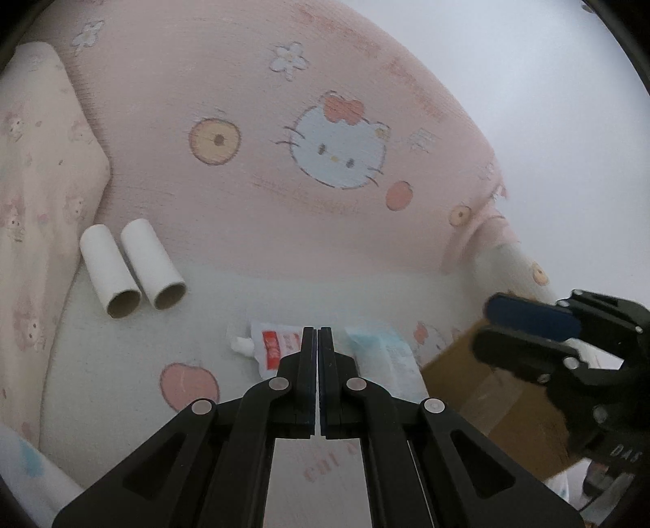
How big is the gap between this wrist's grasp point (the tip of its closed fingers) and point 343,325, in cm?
20.7

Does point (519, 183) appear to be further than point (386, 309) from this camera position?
Yes

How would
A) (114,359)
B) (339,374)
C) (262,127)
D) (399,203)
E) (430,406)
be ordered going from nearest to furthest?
(430,406) < (339,374) < (114,359) < (262,127) < (399,203)

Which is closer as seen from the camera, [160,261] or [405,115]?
[160,261]

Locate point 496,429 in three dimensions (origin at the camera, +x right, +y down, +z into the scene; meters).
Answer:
(0.198, 0.178, 0.181)

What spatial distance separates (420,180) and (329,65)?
0.274 m

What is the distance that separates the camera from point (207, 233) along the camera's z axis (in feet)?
0.926

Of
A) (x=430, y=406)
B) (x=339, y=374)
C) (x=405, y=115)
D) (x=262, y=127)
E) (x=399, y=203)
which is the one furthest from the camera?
(x=399, y=203)

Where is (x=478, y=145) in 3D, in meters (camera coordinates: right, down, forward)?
(0.363, -0.282, 0.429)

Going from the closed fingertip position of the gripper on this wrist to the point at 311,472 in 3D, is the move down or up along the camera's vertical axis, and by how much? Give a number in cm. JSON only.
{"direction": "down", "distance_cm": 15.0}

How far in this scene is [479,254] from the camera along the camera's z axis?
1.607 ft

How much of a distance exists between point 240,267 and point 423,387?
26.5 centimetres

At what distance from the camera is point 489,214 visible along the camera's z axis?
18.69 inches

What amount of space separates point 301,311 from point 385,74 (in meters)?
0.361

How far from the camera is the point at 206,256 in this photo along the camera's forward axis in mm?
280

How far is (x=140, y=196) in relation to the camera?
0.227m

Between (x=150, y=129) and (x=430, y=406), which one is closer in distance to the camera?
(x=430, y=406)

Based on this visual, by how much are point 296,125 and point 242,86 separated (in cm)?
8.9

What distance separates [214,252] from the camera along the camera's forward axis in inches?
11.25

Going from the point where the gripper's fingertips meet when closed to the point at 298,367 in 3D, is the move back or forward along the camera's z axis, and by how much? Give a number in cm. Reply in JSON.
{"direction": "back", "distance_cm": 4.1}

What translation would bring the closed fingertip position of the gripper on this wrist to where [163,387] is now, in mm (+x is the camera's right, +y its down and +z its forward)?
(-133, 67, 36)

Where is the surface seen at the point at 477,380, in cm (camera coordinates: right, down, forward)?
(18.3, 12.7, 22.4)

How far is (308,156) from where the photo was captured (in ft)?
1.036

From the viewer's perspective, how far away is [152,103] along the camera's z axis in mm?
183

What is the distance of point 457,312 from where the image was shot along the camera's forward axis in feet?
1.586

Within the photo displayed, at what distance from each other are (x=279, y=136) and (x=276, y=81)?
2.93 inches

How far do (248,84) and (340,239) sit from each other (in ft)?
0.903
